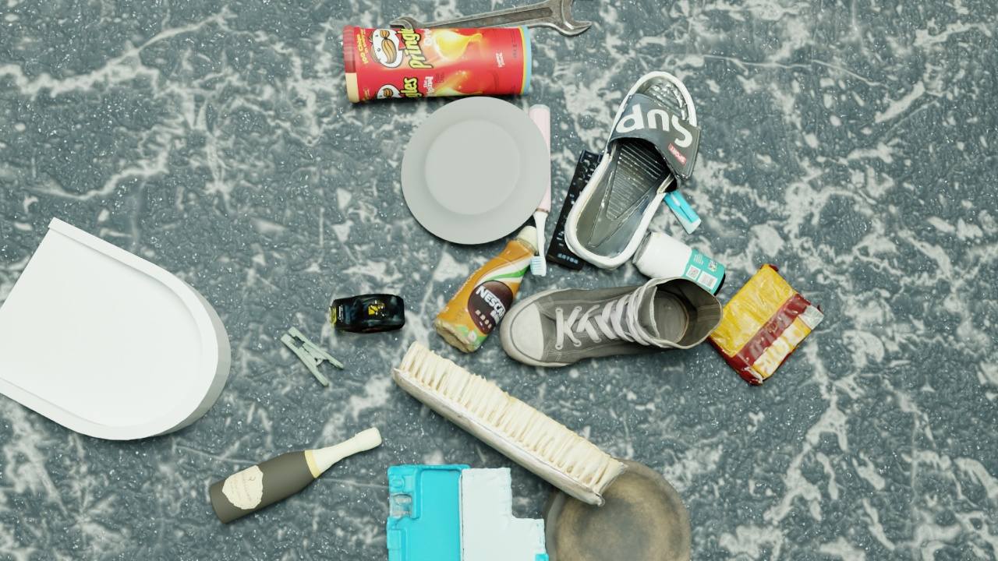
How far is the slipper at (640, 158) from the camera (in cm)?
85.1
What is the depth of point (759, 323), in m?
0.84
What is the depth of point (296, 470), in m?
0.76
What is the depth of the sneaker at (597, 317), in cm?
79.7
